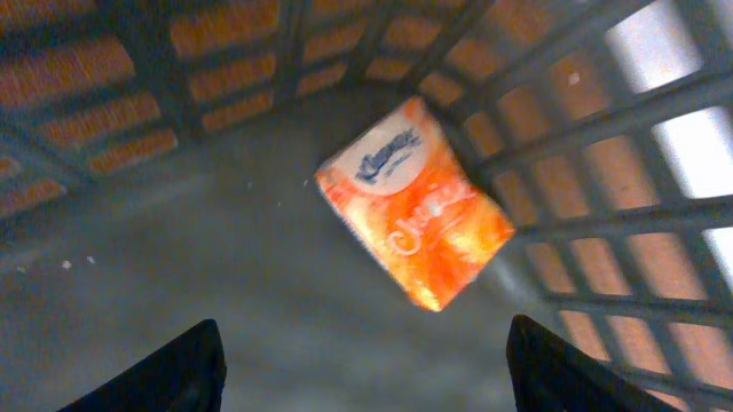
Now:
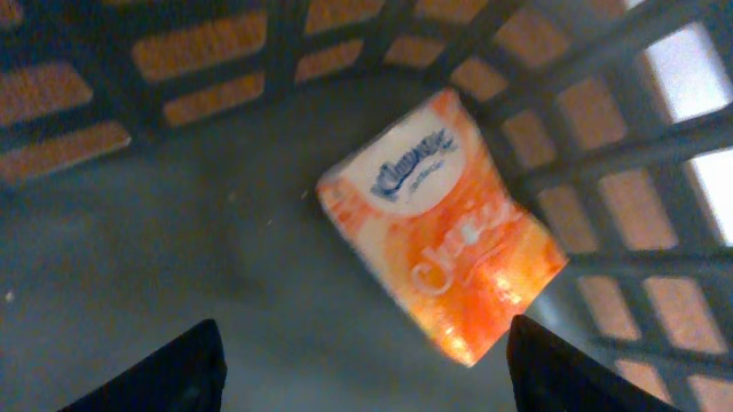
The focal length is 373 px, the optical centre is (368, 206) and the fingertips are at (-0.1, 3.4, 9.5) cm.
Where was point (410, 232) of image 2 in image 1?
[385, 208]
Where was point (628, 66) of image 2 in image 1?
[544, 78]
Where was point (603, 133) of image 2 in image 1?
[534, 128]
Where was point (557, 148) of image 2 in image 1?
[504, 140]
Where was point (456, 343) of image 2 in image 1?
[425, 293]
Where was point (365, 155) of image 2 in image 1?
[351, 149]
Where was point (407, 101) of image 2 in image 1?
[384, 107]
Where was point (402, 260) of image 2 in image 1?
[381, 229]
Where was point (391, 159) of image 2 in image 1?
[370, 152]
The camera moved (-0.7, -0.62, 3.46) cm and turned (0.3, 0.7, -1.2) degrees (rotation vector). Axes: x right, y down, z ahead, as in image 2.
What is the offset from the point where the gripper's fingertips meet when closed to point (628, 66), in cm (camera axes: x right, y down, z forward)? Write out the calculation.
Match in image 1: (544, 78)
Lens distortion: small
Without the rotation = (544, 78) rotated by (-0.3, -0.7, 1.2) degrees = (541, 85)
Disparity in x = 541 − 628 = -87 px
Pixels from centre = 541 − 368 = 173 px
Depth = (focal length × move right − pixels from centre × move ahead) ÷ disparity = (373 × (-0.7) − 173 × 3.46) ÷ (-87) = (-261.1 − 598.58) ÷ (-87) = -859.68 ÷ (-87) = 9.9 cm
Right of the camera = (x − centre x) × depth ÷ focal length = (628 − 368) × 9.9 ÷ 373 = 6.9 cm
Down from the camera = (y − centre y) × depth ÷ focal length = (66 − 206) × 9.9 ÷ 373 = -3.7 cm
Offset = (right, down, depth) − fingertips = (6.9, -3.7, 9.9) − (-0.1, 3.4, 9.5) = (7.0, -7.1, 0.4) cm
Between the fingers? no
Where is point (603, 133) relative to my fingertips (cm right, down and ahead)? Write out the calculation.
Match in image 1: (534, 128)
Lens distortion: small
Without the rotation = (534, 128) rotated by (-0.3, -0.7, 1.2) degrees = (530, 134)
Disparity in x = 530 − 603 = -73 px
Pixels from centre = 530 − 368 = 162 px
Depth = (focal length × move right − pixels from centre × move ahead) ÷ disparity = (373 × (-0.7) − 162 × 3.46) ÷ (-73) = (-261.1 − 560.52) ÷ (-73) = -821.62 ÷ (-73) = 11.3 cm
Right of the camera = (x − centre x) × depth ÷ focal length = (603 − 368) × 11.3 ÷ 373 = 7.1 cm
Down from the camera = (y − centre y) × depth ÷ focal length = (133 − 206) × 11.3 ÷ 373 = -2.2 cm
Offset = (right, down, depth) − fingertips = (7.1, -2.2, 11.3) − (-0.1, 3.4, 9.5) = (7.2, -5.6, 1.8) cm
Between the fingers? no
